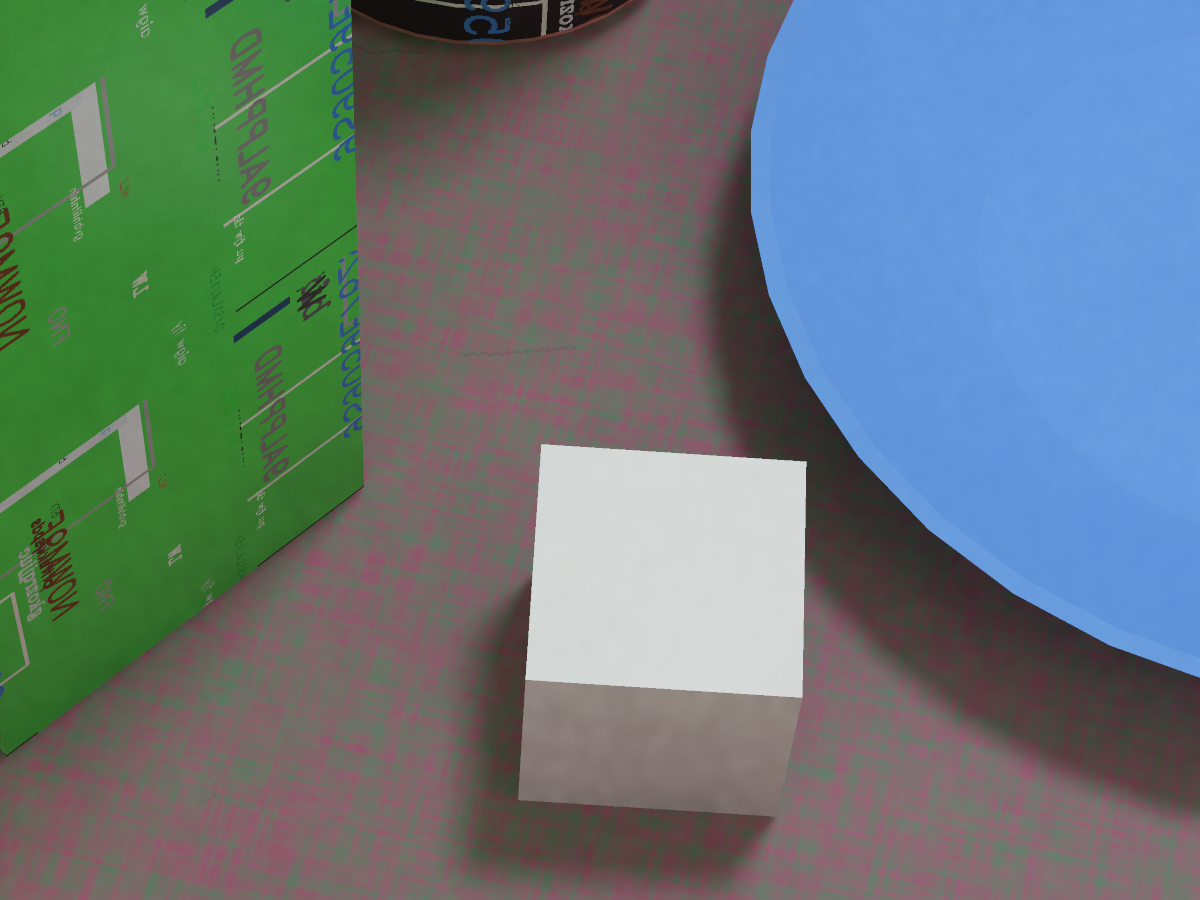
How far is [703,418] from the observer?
495mm

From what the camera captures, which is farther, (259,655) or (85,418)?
(259,655)

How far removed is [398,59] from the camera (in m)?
0.528

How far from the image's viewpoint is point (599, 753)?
17.55 inches

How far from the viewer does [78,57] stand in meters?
0.355

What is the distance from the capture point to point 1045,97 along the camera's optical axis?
1.723ft

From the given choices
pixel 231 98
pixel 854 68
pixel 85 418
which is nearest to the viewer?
pixel 231 98

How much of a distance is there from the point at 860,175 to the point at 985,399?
41 millimetres

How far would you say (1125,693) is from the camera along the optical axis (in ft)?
1.553

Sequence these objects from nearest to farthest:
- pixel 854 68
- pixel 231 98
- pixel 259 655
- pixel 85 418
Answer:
1. pixel 231 98
2. pixel 85 418
3. pixel 259 655
4. pixel 854 68

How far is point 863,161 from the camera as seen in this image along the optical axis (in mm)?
504

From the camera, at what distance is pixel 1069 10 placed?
530 mm

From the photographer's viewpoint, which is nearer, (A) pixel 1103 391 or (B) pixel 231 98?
(B) pixel 231 98

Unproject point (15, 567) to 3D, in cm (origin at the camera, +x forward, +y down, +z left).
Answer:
(42.3, 1.5, 7.6)

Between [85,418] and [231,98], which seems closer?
[231,98]

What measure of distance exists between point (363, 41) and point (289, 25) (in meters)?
0.149

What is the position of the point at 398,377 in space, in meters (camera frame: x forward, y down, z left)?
(0.496, -0.011, 0.031)

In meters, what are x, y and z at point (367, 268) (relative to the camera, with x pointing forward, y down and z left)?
(0.506, -0.028, 0.036)

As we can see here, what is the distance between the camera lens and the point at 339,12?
1.274 feet

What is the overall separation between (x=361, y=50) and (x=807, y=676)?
13.3 cm

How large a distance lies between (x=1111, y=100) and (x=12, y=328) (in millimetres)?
214

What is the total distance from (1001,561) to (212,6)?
149mm

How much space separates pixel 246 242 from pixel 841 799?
12.2cm
